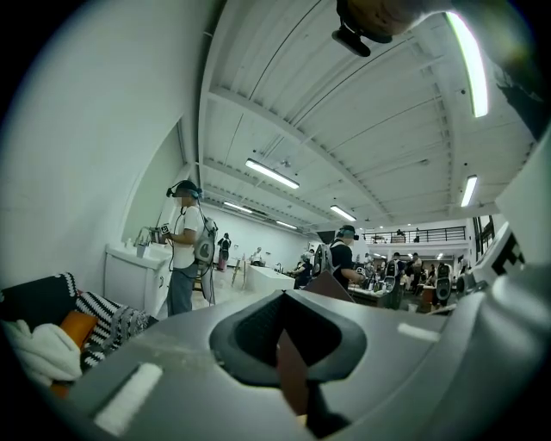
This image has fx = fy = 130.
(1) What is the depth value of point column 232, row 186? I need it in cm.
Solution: The camera is 371 centimetres from point column 232, row 186.
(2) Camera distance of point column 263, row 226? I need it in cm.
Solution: Estimated at 446 centimetres.
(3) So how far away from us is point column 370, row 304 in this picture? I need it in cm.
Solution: It's roughly 134 centimetres from the lens.
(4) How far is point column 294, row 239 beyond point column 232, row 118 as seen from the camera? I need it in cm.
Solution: Something like 318 centimetres.
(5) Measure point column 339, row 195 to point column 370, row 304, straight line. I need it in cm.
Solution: Around 249 centimetres.
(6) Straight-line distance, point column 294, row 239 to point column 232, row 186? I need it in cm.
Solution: roughly 280 centimetres
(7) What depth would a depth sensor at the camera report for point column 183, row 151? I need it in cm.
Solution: 195 centimetres, roughly.
